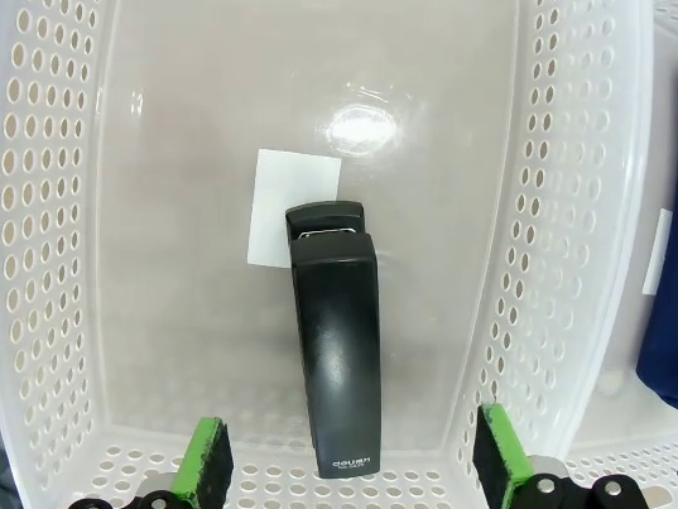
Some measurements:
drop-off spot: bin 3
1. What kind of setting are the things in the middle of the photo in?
Inside a white plastic basket
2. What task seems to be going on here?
A gripper seems to be about to pick up the stapler, or has just put it down.
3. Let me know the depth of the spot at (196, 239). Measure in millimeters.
194
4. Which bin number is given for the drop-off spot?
The drop-off spot is bin 3.
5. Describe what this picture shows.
A black stapler and a small piece of white paper lie in a white plastic basket with holes in its sides, with two green and black gripper fingers at the bottom edge of the view.
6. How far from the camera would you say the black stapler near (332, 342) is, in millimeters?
155
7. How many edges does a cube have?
Twelve edges
